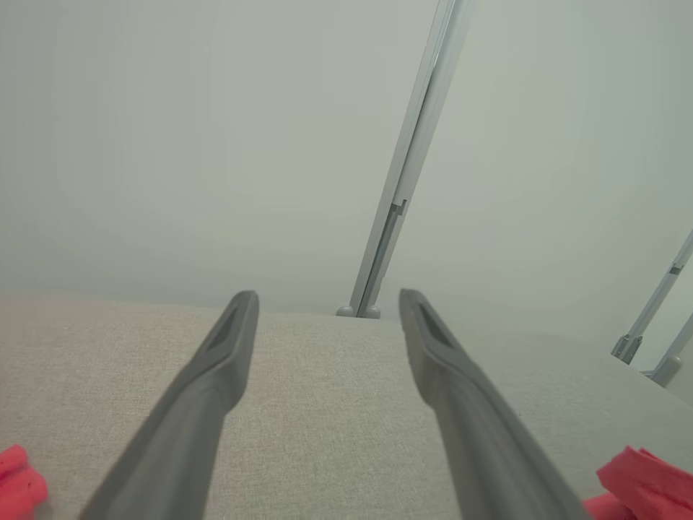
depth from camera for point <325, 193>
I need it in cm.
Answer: 68.8
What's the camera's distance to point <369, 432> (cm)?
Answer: 28.3
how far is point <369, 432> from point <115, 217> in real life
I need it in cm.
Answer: 54.5
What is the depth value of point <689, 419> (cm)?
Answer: 45.6
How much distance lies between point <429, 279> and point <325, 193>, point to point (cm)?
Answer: 33.4
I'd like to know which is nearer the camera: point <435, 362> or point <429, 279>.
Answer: point <435, 362>
